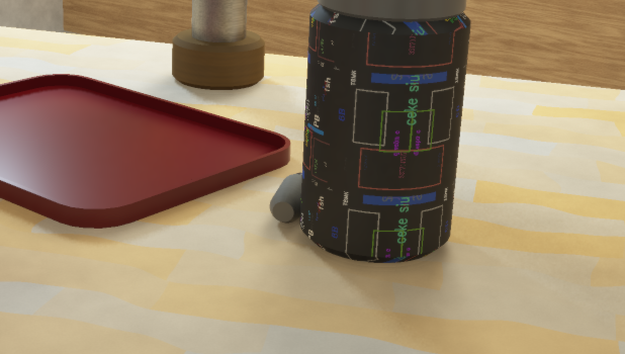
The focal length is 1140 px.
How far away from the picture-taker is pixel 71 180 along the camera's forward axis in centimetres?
67.7

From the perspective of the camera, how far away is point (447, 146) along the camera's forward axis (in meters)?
0.583

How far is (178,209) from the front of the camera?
25.60 inches

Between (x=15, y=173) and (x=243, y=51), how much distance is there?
0.251 meters

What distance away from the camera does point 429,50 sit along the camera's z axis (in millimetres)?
554

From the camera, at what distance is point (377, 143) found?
56.6 cm

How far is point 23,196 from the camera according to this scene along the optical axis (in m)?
0.639

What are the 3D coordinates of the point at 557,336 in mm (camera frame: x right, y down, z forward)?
(112, 73, 528)

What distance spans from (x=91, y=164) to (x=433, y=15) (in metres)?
0.258

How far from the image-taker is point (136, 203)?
628mm

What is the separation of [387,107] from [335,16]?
0.169 feet

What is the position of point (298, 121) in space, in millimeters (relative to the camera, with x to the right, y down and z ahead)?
(-10, -39, 819)

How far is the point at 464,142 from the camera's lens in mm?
793

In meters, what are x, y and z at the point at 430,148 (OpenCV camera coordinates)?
(0.059, -0.014, 0.574)

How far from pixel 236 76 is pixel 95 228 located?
0.290 metres

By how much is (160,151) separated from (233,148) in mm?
48

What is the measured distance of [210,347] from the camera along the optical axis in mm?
501
